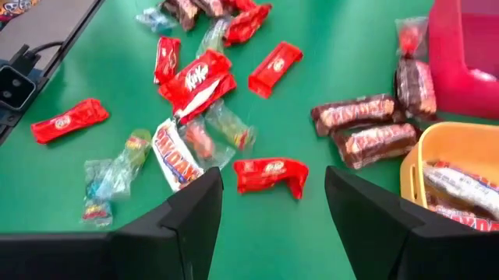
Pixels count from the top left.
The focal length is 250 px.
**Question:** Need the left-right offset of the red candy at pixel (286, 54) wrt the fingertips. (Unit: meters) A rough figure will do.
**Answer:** Looks like 0.04 m to the right.

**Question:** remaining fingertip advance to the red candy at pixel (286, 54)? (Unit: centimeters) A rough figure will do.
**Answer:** Looks like 25 cm.

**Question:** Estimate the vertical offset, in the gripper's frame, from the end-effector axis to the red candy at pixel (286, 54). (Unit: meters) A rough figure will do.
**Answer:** Shift 0.04 m up.

